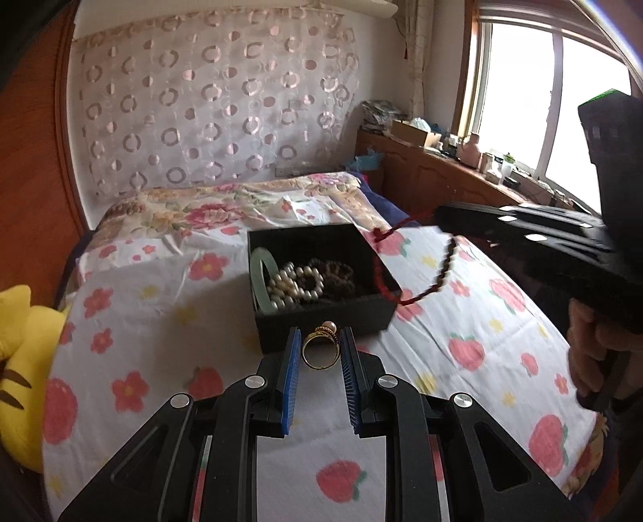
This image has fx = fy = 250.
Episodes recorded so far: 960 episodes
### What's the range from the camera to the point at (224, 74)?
49.4 inches

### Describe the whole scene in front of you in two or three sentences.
You are in a room with a window, facing a surface covered in white fabric printed with strawberries and flowers. Your gripper is at a gold-coloured ring, with an open black box of jewellery just beyond it. Another gripper on the right holds a dark red cord, and a wooden cabinet with assorted items on top stands beneath the window.

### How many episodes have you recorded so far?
I have recorded 960 episodes so far.

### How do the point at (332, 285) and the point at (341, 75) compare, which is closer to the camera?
The point at (332, 285)

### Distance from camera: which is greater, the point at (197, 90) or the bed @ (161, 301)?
The point at (197, 90)

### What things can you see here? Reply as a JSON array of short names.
["gold-coloured ring", "black box", "pearl beads", "pale green bangle", "dark red cord", "strawberry-print fabric", "yellow plush toy", "patterned curtain", "wooden cabinet", "window", "black grippers"]

